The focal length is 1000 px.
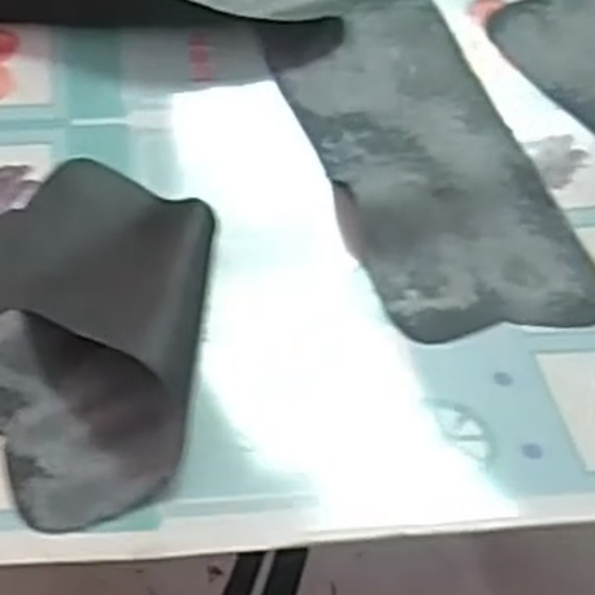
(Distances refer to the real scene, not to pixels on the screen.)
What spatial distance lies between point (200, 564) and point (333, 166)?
19.8 cm

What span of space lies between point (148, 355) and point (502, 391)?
0.142m

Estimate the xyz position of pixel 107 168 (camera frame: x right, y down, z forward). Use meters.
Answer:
(-0.091, -0.062, 0.474)

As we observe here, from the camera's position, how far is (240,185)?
0.479 m

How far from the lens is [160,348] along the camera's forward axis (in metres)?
0.376

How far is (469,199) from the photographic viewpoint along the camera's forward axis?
1.580 ft

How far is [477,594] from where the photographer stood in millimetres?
444

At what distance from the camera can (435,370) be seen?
0.417 metres

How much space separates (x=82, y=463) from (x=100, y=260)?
0.100m

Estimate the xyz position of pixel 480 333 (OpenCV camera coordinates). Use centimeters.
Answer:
(7.5, 1.5, 43.4)

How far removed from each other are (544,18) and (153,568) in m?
0.351

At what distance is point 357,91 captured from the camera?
0.526 m

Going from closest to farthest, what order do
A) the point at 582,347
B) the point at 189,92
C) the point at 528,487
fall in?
the point at 528,487, the point at 582,347, the point at 189,92

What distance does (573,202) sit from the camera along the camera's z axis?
0.491 metres

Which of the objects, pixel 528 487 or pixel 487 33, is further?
pixel 487 33

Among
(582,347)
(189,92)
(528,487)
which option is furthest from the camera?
(189,92)

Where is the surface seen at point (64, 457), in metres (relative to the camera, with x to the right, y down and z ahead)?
(-0.086, 0.059, 0.362)

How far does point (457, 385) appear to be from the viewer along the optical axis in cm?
41.2

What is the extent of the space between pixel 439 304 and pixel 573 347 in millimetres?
56

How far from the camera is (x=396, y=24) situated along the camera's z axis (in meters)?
0.552

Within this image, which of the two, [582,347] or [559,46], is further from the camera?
[559,46]

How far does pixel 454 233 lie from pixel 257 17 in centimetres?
16.2
